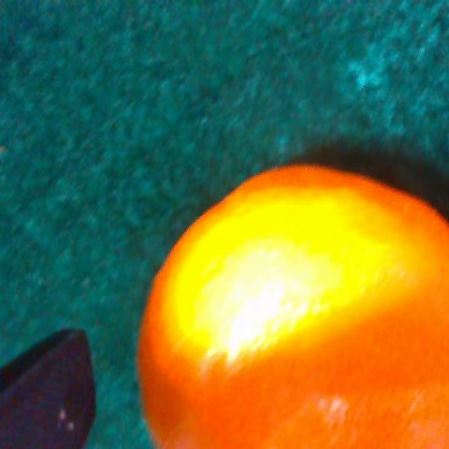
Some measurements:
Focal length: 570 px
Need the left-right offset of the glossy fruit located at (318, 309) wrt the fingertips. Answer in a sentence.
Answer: The TCP must translate sideways to align with the glossy fruit located at (318, 309), by 0.1cm left.
